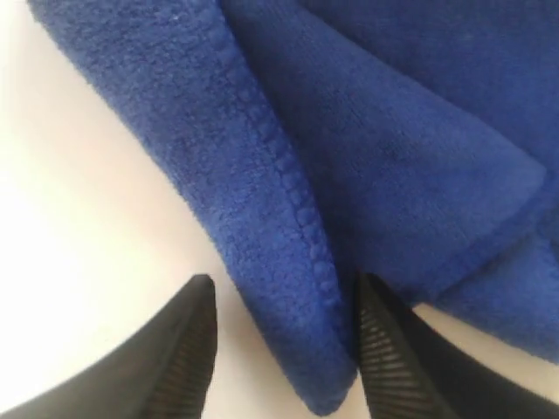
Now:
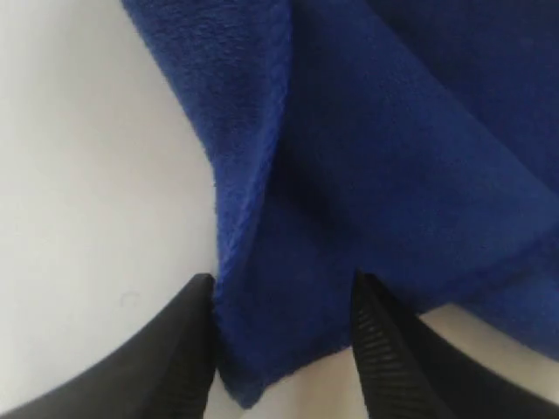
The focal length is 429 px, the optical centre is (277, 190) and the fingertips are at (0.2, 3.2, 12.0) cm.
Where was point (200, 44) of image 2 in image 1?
[132, 67]
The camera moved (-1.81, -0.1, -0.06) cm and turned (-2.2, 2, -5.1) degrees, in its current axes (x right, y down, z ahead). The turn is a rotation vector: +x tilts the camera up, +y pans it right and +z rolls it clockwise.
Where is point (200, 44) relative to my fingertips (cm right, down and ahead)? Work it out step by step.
Same point in image 1: (132, 67)
Lens distortion: small
With the camera's turn undone = (132, 67) rotated by (2.2, -2, 5.1) degrees = (126, 34)
Disparity in x = 126 − 200 = -74 px
Pixels from centre = 126 − 277 = -151 px
Depth = (focal length × move right − pixels from centre × move ahead) / disparity = (429 × (-1.81) − (-151) × (-0.06)) / (-74) = (-776.49 − 9.06) / (-74) = -785.55 / (-74) = 10.6 cm
Right of the camera = (x − centre x) × depth / focal length = (200 − 277) × 10.6 / 429 = -1.9 cm
Down from the camera = (y − centre y) × depth / focal length = (44 − 190) × 10.6 / 429 = -3.6 cm
From the fingertips = (right, down, depth) − fingertips = (-1.9, -3.6, 10.6) − (0.2, 3.2, 12.0) = (-2.1, -6.8, -1.4) cm
Would the fingertips close on that exact spot? no
